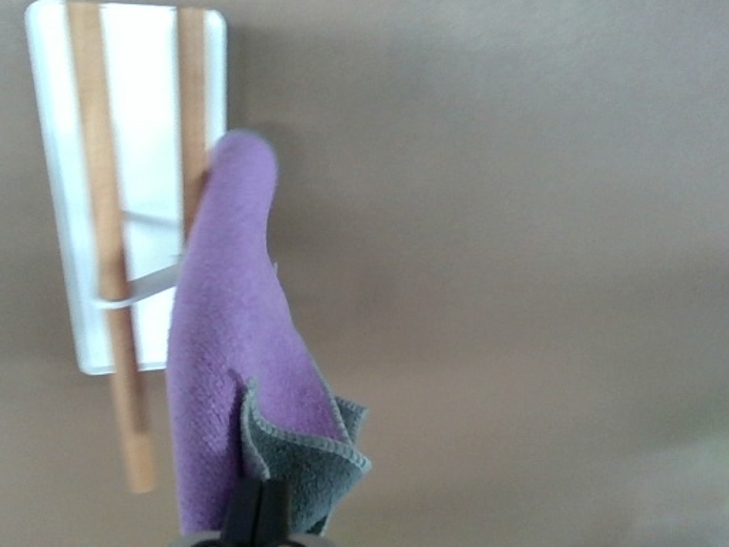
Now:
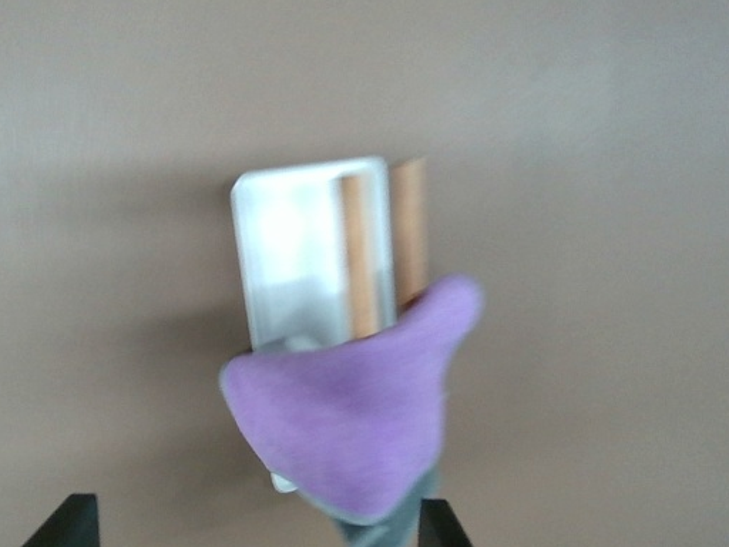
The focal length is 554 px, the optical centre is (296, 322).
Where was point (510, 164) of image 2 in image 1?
[388, 49]
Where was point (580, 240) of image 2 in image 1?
[459, 154]
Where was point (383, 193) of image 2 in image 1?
[224, 55]
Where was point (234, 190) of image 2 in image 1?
[28, 16]
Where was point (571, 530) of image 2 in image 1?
[405, 450]
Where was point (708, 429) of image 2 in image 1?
[561, 374]
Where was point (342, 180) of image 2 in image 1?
[79, 12]
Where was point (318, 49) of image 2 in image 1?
out of view
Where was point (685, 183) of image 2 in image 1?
[590, 110]
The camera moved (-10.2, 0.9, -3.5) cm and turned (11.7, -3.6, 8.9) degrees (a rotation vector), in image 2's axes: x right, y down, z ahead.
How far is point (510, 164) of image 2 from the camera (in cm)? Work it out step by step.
In image 1: (388, 49)
Lens distortion: small
Corrected for the turn = (388, 49) rotated by (-11.7, 3.6, -8.9) degrees = (383, 164)
Parallax in x = 383 - 510 = -127 px
Pixels from centre = 383 - 296 = 87 px
Depth = (focal length * move right - pixels from centre * move ahead) / parallax = (554 * (-10.2) - 87 * (-3.5)) / (-127) = (-5650.8 - (-304.5)) / (-127) = -5346.3 / (-127) = 42.1 cm
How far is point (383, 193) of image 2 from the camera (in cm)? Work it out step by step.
In image 1: (224, 55)
Lens distortion: small
Corrected for the turn = (224, 55) rotated by (-11.7, 3.6, -8.9) degrees = (234, 195)
Parallax in x = 234 - 383 = -149 px
Pixels from centre = 234 - 296 = -62 px
Depth = (focal length * move right - pixels from centre * move ahead) / parallax = (554 * (-10.2) - (-62) * (-3.5)) / (-149) = (-5650.8 - 217) / (-149) = -5867.8 / (-149) = 39.4 cm
